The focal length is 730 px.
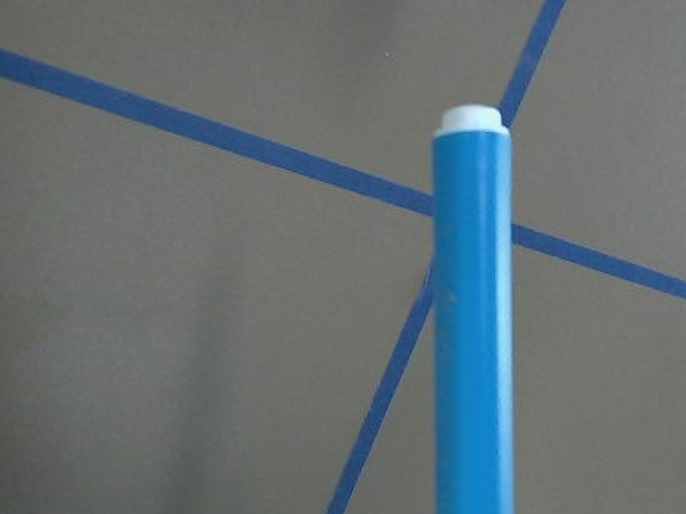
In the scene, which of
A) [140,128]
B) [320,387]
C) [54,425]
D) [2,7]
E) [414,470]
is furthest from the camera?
[414,470]

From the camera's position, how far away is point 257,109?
12.19 inches

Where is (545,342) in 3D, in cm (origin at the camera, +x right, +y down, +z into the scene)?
(10.8, 4.6, 38.6)

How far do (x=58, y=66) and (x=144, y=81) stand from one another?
0.031 metres

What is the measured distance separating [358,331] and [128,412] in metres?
0.111

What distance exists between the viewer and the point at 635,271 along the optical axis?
1.263 feet

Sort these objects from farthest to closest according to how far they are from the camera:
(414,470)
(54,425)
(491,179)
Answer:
(414,470)
(54,425)
(491,179)

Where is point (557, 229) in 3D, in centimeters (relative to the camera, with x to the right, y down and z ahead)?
(10.9, -1.4, 36.4)

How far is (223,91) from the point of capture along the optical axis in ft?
0.998

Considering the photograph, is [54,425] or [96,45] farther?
[54,425]

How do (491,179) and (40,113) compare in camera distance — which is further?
(40,113)

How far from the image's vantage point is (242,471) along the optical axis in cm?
36.8

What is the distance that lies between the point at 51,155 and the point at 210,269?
78 mm

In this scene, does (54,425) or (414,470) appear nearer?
(54,425)

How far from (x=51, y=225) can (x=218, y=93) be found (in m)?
0.086

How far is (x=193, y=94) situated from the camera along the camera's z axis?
302mm

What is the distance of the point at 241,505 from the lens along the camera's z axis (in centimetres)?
37.4

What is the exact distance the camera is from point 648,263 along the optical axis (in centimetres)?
38.6

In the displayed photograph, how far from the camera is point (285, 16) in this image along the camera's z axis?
300mm

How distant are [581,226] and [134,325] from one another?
0.723 ft

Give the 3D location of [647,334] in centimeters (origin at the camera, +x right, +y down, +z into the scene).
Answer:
(17.2, 4.4, 40.2)

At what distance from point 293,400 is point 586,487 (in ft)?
0.641

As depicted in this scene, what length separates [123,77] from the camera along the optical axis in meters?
0.294
